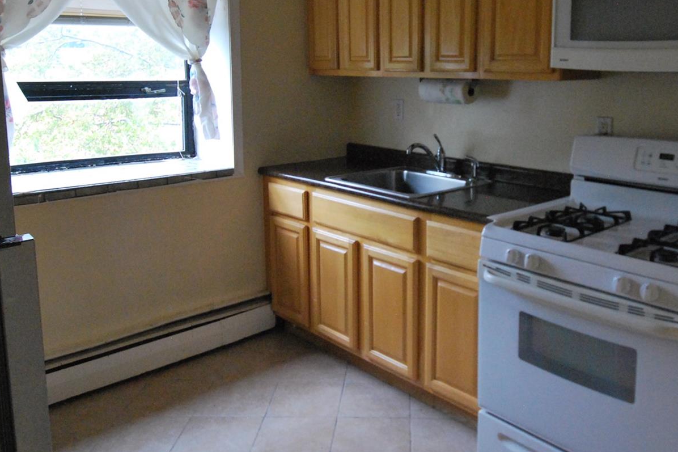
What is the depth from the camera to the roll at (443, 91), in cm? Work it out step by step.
Edges: (418, 89), (474, 93)
Actual size parallel to the image plane ≈ 27.4 cm
Size in the image = √((474 − 418)² + (93 − 89)²) = 56 px
Focal length ≈ 610 px
Depth = focal length × actual size / size in the image = 610 × 27.4 / 56 = 298.5 cm
